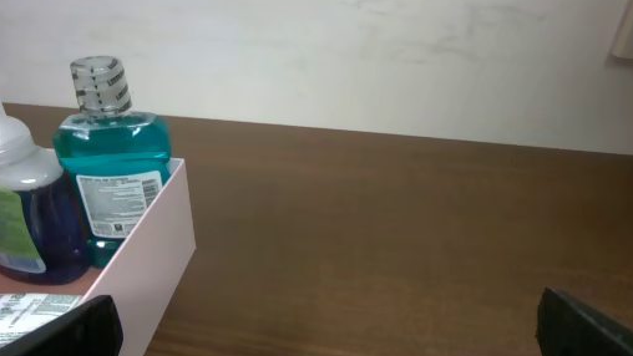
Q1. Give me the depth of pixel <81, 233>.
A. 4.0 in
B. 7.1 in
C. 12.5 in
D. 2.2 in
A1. C. 12.5 in

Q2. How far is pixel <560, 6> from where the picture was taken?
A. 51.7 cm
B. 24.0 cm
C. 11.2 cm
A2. A. 51.7 cm

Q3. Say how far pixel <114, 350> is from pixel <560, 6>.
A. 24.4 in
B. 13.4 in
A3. A. 24.4 in

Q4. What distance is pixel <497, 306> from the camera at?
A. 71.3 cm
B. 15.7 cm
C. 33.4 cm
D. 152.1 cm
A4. C. 33.4 cm

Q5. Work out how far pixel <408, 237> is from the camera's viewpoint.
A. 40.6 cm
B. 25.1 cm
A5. A. 40.6 cm

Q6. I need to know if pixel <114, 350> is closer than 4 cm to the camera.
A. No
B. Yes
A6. A. No

